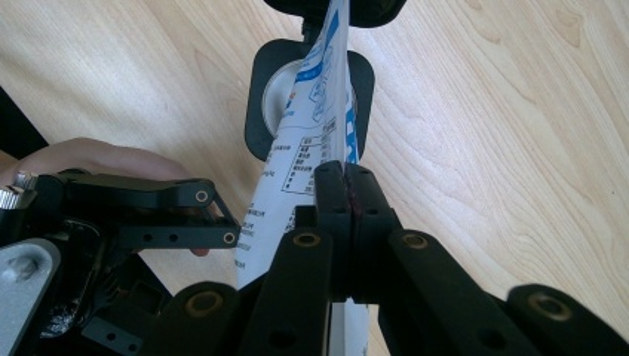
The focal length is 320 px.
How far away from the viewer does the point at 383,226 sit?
80mm

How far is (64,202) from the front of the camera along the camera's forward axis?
0.407 feet

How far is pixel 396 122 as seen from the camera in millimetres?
282

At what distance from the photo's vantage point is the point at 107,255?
0.436 feet

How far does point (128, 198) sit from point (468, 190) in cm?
27.1

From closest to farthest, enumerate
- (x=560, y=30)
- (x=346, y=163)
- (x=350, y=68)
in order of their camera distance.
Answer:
(x=346, y=163) < (x=350, y=68) < (x=560, y=30)

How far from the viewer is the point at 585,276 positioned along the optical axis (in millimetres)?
313

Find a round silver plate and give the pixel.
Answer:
(284, 92)

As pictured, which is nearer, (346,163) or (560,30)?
(346,163)

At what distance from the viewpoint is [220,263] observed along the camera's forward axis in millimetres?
278

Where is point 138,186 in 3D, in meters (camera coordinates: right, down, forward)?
(-0.073, 0.003, 0.134)

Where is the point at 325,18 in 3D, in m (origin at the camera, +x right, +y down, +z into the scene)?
(0.006, -0.081, 0.164)

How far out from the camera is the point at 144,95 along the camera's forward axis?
0.260 meters

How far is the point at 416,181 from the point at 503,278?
12.9 cm

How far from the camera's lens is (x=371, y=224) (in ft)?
0.261

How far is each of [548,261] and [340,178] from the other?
310 mm

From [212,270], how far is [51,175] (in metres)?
0.176

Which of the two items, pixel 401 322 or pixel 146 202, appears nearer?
pixel 401 322
